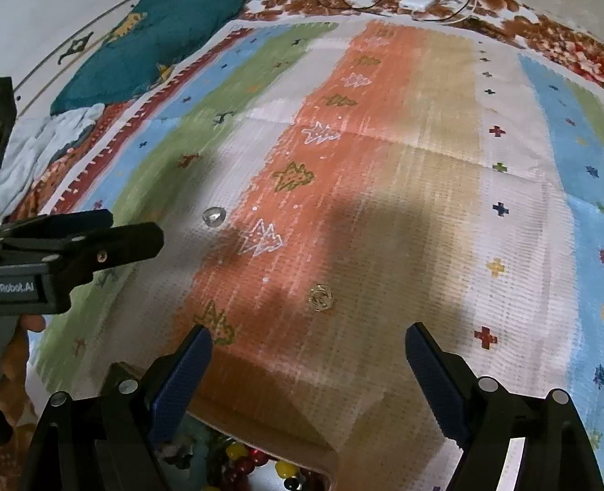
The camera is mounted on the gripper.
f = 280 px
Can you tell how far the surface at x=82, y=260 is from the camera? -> 8.7 centimeters
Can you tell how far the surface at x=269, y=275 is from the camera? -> 21.4 centimeters
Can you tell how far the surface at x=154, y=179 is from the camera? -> 30.6 centimeters
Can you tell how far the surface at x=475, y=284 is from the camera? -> 17.8 centimeters
